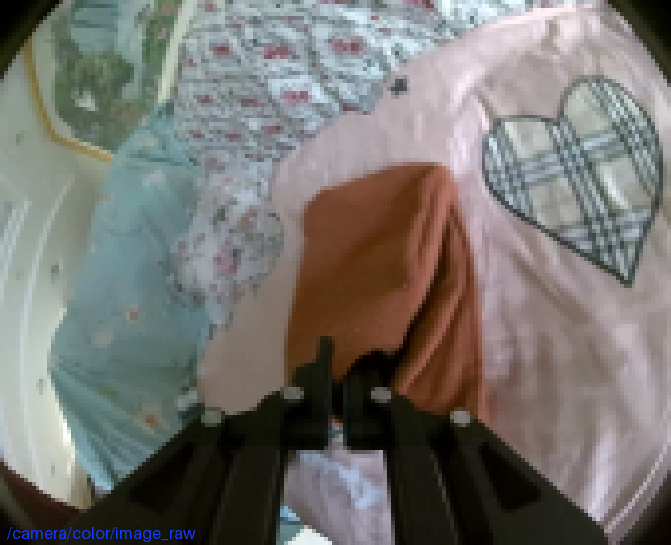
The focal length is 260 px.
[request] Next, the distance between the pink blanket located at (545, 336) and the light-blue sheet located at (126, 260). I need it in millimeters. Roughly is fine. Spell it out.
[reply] seven hundred eighty-seven millimetres
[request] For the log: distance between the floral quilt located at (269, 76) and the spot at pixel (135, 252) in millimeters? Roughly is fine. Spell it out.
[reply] five hundred twenty-nine millimetres
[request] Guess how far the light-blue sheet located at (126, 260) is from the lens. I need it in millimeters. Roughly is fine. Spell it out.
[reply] five hundred fourteen millimetres
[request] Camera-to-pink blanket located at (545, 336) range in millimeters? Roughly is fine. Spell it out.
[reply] one hundred forty-one millimetres
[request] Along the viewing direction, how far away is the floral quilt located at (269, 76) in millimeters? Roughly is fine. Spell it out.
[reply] three hundred thirty-nine millimetres
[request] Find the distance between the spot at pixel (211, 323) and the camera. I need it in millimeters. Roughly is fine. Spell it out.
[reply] seven hundred nine millimetres
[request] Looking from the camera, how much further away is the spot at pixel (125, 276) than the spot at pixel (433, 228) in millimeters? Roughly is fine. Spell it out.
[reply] three hundred seventeen millimetres
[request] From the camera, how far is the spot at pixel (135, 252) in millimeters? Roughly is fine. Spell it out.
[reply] five hundred thirty-five millimetres
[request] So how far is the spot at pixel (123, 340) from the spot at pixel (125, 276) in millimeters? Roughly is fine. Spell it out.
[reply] one hundred sixty-four millimetres
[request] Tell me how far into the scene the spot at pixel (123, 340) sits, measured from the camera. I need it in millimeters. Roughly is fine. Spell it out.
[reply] four hundred ninety-nine millimetres
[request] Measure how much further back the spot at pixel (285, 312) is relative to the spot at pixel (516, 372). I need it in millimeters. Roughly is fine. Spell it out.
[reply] two hundred ninety-one millimetres
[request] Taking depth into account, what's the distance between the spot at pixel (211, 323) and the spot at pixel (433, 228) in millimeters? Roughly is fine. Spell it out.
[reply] six hundred ninety-seven millimetres
